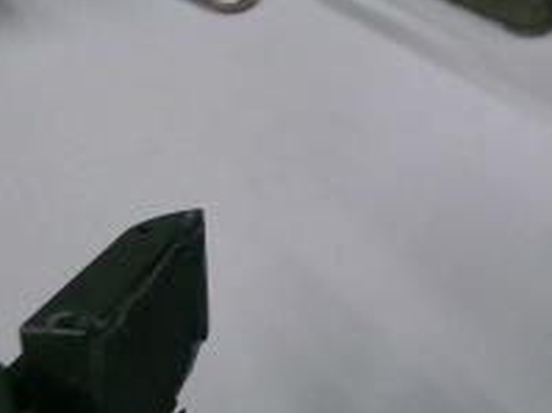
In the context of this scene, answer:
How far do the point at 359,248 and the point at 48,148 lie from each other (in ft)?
0.413

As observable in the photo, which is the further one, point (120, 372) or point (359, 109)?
point (359, 109)

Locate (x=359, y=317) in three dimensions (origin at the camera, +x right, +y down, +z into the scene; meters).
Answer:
(0.021, 0.028, 0.150)

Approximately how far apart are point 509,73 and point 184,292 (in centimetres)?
15.2

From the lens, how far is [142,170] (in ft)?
0.682

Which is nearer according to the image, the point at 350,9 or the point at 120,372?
the point at 120,372

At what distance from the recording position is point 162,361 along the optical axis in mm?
80

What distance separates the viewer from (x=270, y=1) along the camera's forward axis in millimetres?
261

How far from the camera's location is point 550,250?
14.7 centimetres

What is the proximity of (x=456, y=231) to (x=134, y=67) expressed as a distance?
0.499 feet

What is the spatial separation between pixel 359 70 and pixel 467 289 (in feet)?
0.325

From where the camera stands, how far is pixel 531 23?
20.4 centimetres

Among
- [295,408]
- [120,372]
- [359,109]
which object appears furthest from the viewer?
[359,109]

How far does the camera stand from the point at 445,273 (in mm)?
151

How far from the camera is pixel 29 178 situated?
0.219m

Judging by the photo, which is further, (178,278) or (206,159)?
(206,159)

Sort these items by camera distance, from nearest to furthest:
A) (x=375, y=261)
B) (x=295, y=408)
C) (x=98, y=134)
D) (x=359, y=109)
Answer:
(x=295, y=408) < (x=375, y=261) < (x=359, y=109) < (x=98, y=134)

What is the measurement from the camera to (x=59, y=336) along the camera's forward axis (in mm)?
66

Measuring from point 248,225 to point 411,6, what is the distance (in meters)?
0.118

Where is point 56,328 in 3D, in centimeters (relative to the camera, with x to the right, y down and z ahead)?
(-2.2, 1.3, 6.7)

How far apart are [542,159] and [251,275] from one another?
0.090 metres

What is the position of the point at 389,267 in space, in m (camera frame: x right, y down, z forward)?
(0.030, 0.016, 0.157)

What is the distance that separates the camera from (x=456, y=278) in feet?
0.490
